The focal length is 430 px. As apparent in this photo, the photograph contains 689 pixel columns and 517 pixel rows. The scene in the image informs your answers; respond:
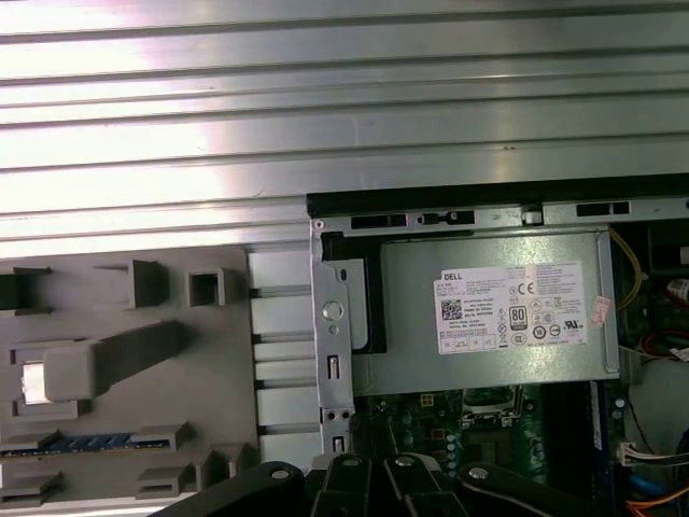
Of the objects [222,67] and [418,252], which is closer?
[418,252]

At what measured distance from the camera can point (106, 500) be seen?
361 millimetres

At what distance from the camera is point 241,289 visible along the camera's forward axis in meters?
0.368

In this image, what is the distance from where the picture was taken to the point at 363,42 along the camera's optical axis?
382 mm

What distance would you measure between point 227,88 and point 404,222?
257mm

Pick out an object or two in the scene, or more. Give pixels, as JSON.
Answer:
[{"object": "cpu", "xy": [36, 382]}]

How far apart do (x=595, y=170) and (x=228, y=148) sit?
0.330 meters

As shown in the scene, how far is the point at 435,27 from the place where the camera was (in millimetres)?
383

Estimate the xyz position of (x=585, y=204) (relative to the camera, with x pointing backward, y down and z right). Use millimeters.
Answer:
(-209, -30, 119)

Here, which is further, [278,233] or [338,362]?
[278,233]

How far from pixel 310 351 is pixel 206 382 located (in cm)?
9.3

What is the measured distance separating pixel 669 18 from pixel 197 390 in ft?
1.766

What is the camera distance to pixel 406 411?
0.351 m

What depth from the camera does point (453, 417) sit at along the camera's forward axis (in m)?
0.353

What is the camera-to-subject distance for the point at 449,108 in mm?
381

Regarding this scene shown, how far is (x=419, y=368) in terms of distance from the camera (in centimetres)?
21.5

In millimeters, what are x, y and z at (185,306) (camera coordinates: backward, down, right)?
(-367, 37, -138)
